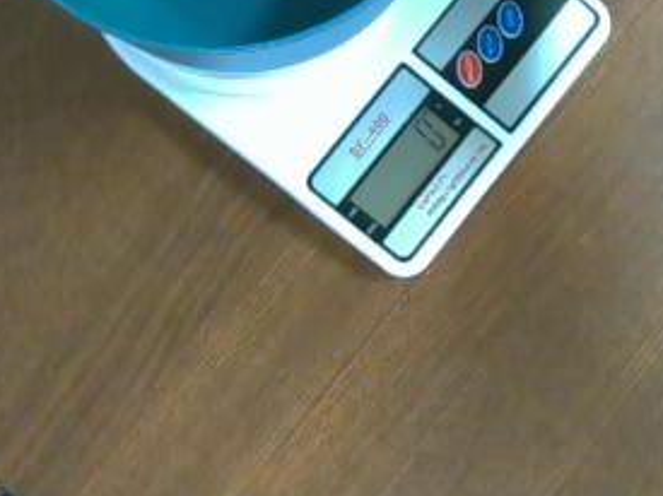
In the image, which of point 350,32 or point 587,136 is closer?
point 350,32

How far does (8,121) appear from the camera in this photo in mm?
373

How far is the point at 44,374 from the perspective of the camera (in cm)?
35.4

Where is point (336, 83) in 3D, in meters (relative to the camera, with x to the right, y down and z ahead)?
(0.003, -0.070, 0.337)

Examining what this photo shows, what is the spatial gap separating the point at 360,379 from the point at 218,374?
6.2 centimetres

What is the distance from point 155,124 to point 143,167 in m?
0.021

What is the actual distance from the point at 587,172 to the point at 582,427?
114 millimetres

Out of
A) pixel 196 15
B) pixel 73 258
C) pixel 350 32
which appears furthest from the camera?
pixel 73 258

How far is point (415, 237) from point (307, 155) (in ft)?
0.188

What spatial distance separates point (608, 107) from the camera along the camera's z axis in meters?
0.349

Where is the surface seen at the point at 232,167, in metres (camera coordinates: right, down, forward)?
(-0.043, -0.036, 0.360)

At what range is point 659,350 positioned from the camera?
331mm

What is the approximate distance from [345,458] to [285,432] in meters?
0.029

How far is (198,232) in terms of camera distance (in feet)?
1.172

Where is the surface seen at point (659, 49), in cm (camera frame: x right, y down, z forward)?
(15.1, -9.2, 35.1)

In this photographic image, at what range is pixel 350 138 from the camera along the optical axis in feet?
1.097

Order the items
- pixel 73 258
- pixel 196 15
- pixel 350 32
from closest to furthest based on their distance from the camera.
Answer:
pixel 350 32, pixel 196 15, pixel 73 258

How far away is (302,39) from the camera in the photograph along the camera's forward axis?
0.848 ft

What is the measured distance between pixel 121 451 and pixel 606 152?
25.2 cm

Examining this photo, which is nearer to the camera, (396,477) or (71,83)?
(396,477)

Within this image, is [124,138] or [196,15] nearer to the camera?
[196,15]

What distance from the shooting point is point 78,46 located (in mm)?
375

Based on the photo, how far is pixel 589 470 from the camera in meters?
0.326
